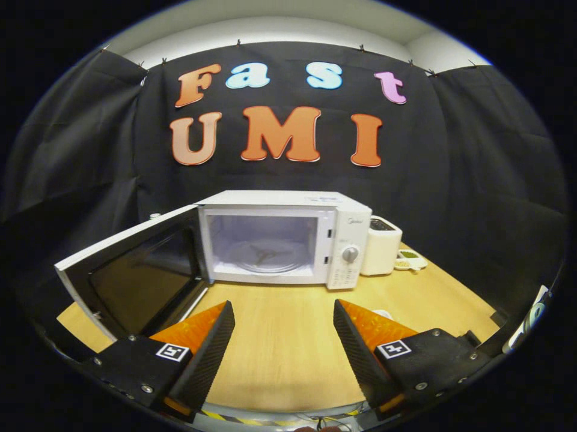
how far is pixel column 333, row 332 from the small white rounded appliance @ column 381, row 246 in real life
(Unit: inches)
About 11.8 inches.
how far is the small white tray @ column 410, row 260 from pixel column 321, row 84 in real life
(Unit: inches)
About 37.0 inches.
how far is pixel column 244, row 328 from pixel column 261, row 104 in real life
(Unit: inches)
About 37.2 inches.
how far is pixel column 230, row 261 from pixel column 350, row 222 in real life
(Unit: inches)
About 13.5 inches.
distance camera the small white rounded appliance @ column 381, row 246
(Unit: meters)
About 0.504 meters.
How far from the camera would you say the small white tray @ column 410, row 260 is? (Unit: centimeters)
About 58.0 centimeters.
